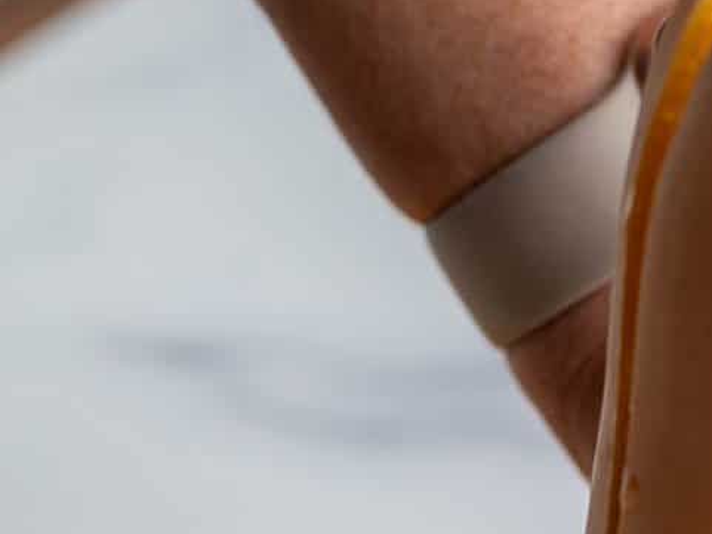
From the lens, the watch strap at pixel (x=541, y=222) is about 80.4 cm away.
